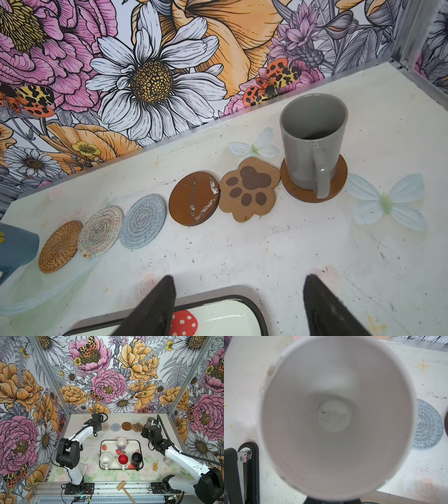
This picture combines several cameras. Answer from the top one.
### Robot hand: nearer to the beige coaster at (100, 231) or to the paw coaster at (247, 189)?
The paw coaster

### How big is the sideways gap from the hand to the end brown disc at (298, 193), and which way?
Right: 0.104 m

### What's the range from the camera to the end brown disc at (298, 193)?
0.319 m

